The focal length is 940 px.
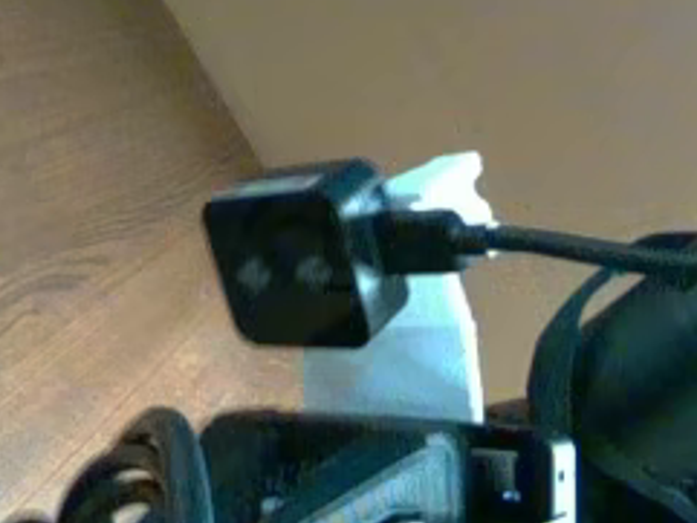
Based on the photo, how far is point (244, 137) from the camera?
0.93 m

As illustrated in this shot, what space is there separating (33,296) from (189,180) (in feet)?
0.90

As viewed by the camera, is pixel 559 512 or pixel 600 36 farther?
pixel 600 36

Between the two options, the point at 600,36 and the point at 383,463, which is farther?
the point at 600,36

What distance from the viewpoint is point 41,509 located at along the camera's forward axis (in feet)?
1.42

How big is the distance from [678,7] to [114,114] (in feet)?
1.51

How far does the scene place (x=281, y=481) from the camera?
0.744ft

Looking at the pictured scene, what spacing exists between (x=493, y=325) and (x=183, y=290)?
0.37 meters

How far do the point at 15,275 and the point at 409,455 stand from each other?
36.3 centimetres

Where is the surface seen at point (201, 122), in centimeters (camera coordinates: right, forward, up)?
(-13.5, 85.2, 12.4)

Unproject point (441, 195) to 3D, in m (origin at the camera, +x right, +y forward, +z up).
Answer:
(0.021, 0.237, 0.016)

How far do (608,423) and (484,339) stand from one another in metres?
0.67

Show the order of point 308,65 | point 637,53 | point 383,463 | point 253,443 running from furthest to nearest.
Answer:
point 308,65
point 637,53
point 253,443
point 383,463

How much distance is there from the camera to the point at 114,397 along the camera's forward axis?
1.744 ft

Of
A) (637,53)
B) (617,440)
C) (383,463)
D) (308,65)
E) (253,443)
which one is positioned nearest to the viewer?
(383,463)

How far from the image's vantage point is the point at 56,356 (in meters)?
0.50

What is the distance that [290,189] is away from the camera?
0.701ft

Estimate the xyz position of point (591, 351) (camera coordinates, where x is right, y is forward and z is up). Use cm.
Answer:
(6.8, 28.1, -2.6)

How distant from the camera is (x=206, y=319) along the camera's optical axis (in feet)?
2.24

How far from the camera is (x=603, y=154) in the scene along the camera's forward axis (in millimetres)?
866

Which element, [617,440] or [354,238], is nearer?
[354,238]

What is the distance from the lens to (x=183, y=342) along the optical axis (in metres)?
0.64

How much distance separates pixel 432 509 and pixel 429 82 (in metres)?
0.71
